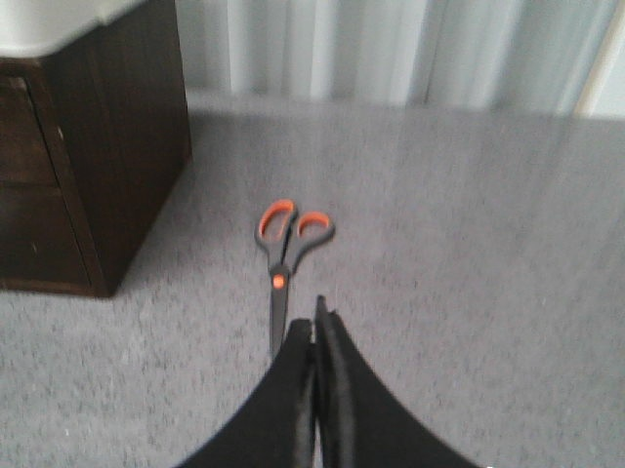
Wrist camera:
(1) whats the distance gripper tips -> the drawer at (24, 161)
a. 14.8 cm
b. 28.3 cm
Solution: b
